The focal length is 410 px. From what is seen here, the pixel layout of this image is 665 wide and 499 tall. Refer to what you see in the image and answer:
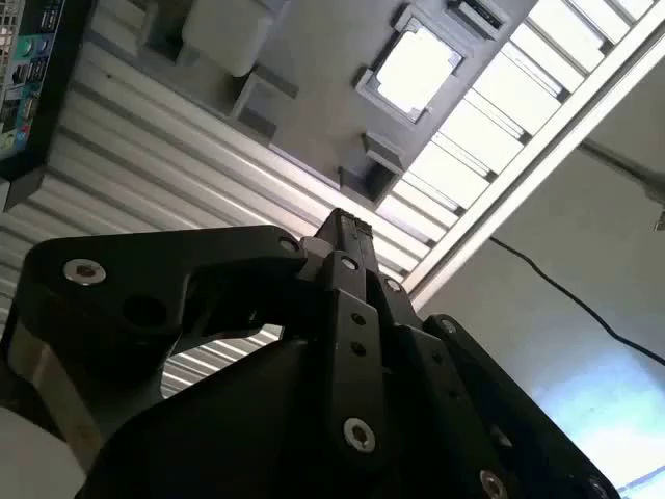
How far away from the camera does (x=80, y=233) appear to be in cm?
37.3

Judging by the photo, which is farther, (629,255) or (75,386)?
(629,255)

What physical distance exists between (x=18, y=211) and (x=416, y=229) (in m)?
0.355

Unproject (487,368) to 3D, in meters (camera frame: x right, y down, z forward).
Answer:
(0.039, 0.030, 0.103)

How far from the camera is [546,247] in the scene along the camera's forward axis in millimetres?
1387

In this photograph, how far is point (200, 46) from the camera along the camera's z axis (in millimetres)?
165

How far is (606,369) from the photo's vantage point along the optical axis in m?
1.715

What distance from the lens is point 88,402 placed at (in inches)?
2.46

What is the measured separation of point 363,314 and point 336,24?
10.03 inches

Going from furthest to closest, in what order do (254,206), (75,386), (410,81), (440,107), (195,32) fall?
1. (254,206)
2. (440,107)
3. (410,81)
4. (195,32)
5. (75,386)

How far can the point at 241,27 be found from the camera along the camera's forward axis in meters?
0.162

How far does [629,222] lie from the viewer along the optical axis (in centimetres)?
134.0

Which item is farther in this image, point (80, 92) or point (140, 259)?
point (80, 92)

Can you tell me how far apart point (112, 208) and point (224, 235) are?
1.020 ft

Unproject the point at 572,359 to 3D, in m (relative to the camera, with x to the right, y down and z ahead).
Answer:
(0.988, 0.454, 1.675)

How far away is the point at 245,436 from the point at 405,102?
0.916 ft

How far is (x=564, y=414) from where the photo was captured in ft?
6.109

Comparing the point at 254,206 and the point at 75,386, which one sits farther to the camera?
the point at 254,206

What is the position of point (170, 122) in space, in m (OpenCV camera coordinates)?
(-0.127, -0.100, 0.323)

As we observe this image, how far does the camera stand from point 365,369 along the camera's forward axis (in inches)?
3.03

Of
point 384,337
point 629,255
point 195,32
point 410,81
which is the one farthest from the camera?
point 629,255

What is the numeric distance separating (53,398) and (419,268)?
35.6cm

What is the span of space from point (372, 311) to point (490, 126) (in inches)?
11.18
